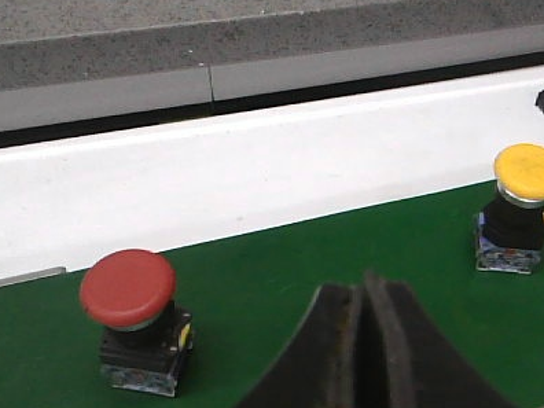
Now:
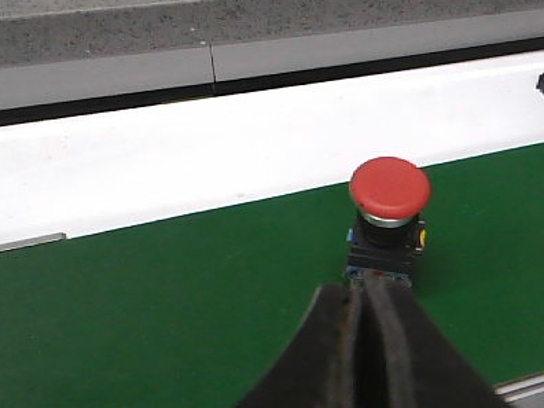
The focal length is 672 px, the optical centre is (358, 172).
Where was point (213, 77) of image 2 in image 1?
[212, 97]
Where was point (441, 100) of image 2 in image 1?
[440, 118]
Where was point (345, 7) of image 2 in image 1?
[344, 27]
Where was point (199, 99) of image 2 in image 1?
[198, 119]
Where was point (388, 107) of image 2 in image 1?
[387, 126]
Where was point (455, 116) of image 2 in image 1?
[454, 134]
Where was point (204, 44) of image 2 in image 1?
[202, 65]
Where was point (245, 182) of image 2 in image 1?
[244, 204]
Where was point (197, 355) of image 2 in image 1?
[198, 394]
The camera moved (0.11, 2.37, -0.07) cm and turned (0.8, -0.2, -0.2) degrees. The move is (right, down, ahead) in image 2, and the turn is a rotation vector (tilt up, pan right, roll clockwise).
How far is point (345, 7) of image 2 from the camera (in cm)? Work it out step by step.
In image 1: (344, 27)
Lens distortion: small
Without the rotation = (344, 27) rotated by (-0.8, 0.2, 0.2) degrees = (347, 37)
Parallax in y = 37 − 7 = 30 px
Pixels from centre = 37 − 172 = -135 px
Depth = (focal length × move down − pixels from centre × move ahead) ÷ parallax = (672 × 2.37 − (-135) × (-0.07)) ÷ 30 = (1592.64 − 9.45) ÷ 30 = 1583.19 ÷ 30 = 52.8 cm
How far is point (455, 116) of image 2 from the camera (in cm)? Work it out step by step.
In image 1: (454, 134)
Lens distortion: small
Without the rotation = (454, 134) rotated by (-0.8, 0.2, 0.2) degrees = (456, 144)
Parallax in y = 144 − 116 = 28 px
Pixels from centre = 144 − 172 = -28 px
Depth = (focal length × move down − pixels from centre × move ahead) ÷ parallax = (672 × 2.37 − (-28) × (-0.07)) ÷ 28 = (1592.64 − 1.96) ÷ 28 = 1590.68 ÷ 28 = 56.8 cm
